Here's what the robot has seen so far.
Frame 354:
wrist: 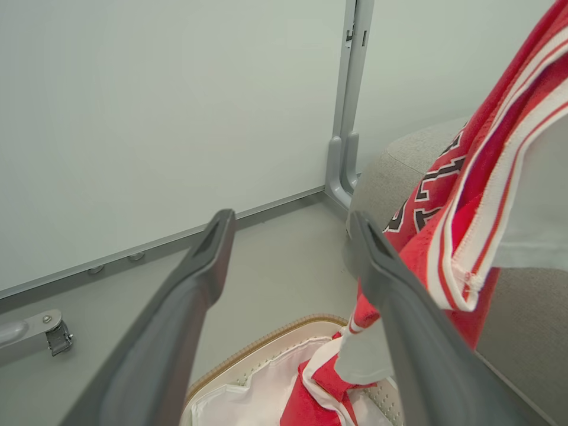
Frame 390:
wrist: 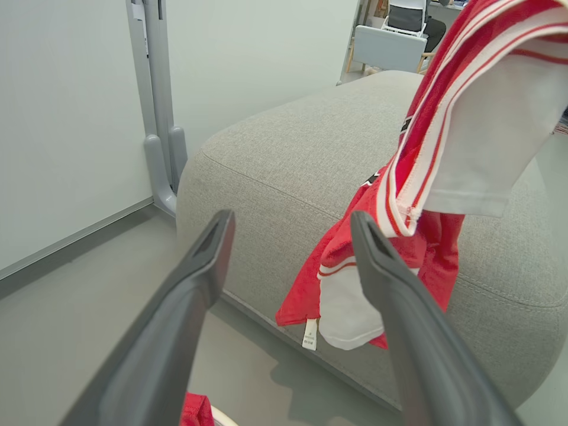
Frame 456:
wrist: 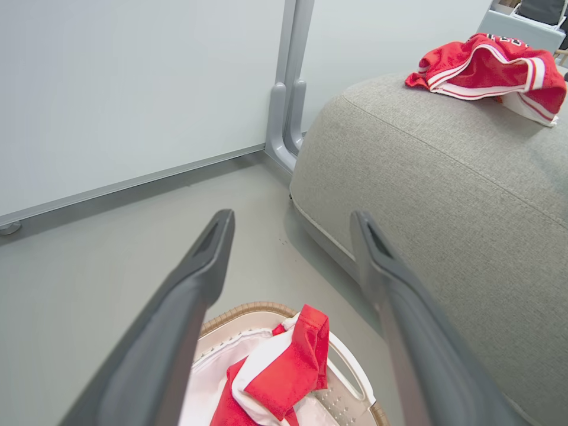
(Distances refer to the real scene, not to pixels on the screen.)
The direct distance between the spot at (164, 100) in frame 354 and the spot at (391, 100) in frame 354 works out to 25.3 in.
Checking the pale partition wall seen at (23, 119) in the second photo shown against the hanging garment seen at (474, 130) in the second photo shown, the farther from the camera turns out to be the pale partition wall.
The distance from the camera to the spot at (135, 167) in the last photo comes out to 23.0 in.
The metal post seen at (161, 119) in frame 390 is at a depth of 26.3 in.
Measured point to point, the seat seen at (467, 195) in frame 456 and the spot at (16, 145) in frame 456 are 25.5 in apart.
